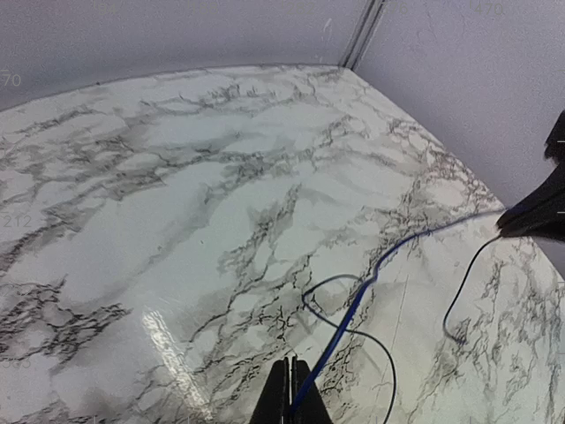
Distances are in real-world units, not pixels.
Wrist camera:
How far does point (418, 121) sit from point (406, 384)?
54.1 cm.

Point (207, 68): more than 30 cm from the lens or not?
Yes.

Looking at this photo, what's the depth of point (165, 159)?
27.2 cm.

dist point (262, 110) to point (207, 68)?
15.6 cm.

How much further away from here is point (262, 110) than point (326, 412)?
31.4 cm.

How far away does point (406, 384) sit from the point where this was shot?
19.6 cm.

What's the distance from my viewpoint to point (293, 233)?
26.0 cm.

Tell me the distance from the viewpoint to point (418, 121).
57.6 cm.

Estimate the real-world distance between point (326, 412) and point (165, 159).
26.8 cm.

